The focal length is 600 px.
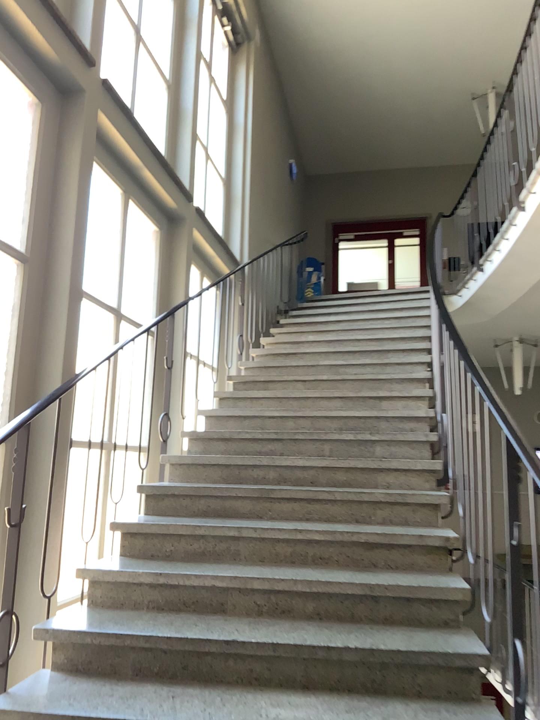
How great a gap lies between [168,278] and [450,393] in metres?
2.44

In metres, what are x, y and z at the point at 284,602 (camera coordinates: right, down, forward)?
(0.06, 0.99, 2.40)

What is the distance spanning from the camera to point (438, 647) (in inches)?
83.0

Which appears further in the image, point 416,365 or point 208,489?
point 416,365

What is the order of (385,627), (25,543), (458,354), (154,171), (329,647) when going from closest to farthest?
(329,647), (385,627), (25,543), (458,354), (154,171)

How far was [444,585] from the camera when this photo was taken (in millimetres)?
2428

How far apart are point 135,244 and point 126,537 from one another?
2.26 m

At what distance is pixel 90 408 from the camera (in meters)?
3.38

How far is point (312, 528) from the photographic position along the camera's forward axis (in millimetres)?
2764

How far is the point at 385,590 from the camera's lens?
7.84ft

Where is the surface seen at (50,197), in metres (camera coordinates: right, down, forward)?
(-1.10, -0.78, 3.04)

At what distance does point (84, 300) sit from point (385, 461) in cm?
202

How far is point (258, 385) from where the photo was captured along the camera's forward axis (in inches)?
185

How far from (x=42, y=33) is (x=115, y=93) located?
0.90m

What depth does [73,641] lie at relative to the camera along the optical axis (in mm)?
2166

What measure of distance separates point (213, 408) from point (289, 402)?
0.57 metres

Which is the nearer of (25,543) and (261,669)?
(261,669)

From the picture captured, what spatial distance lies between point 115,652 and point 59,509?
832 mm

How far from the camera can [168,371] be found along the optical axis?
3.55 m

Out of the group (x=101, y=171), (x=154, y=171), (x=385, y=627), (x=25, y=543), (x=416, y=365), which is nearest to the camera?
(x=385, y=627)

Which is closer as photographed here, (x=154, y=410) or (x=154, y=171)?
(x=154, y=410)

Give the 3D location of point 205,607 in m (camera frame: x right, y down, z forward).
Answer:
(-0.26, 1.02, 2.42)

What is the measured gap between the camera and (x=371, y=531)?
271 centimetres
